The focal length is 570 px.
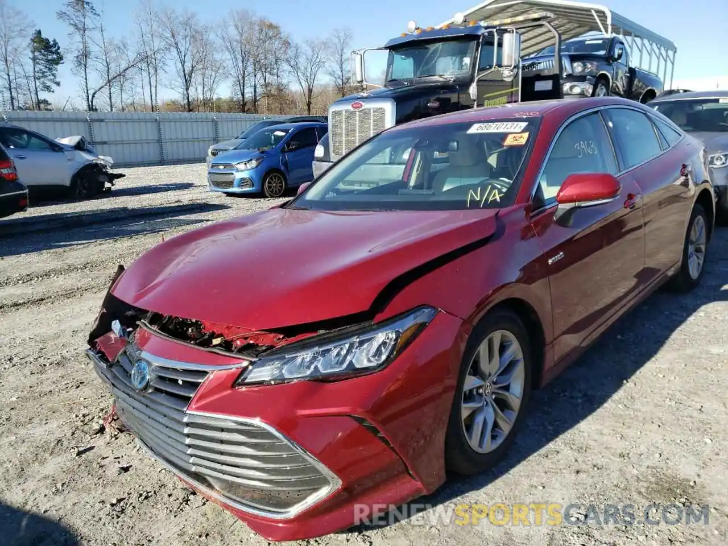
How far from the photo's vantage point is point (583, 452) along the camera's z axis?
273cm

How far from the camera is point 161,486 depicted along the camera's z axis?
2615 mm

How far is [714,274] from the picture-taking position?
17.7 feet

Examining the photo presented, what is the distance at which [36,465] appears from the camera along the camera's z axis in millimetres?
2797

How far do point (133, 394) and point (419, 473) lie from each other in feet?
3.74

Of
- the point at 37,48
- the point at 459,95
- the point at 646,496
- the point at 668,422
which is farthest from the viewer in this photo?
the point at 37,48

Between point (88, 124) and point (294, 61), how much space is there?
31994 mm

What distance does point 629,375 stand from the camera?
3502 millimetres

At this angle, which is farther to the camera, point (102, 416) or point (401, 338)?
point (102, 416)

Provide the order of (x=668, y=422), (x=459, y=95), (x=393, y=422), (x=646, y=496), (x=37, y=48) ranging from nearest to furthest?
1. (x=393, y=422)
2. (x=646, y=496)
3. (x=668, y=422)
4. (x=459, y=95)
5. (x=37, y=48)

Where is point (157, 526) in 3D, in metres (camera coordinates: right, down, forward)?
(-0.84, 1.04, 2.35)

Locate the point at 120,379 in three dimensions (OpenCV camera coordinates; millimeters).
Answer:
(-1000, 438, 2354)

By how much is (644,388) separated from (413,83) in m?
7.34

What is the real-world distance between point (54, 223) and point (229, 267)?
28.3 ft

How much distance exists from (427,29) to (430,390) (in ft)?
29.1

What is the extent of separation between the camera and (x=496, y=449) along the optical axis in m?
2.56

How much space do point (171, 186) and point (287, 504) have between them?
14.4 metres

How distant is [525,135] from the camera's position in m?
3.19

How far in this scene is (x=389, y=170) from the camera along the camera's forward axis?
3680mm

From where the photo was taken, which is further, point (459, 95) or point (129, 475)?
point (459, 95)

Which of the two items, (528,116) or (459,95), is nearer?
(528,116)

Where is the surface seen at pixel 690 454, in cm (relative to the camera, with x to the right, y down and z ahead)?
(153, 85, 269)

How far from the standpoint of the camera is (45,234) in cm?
866
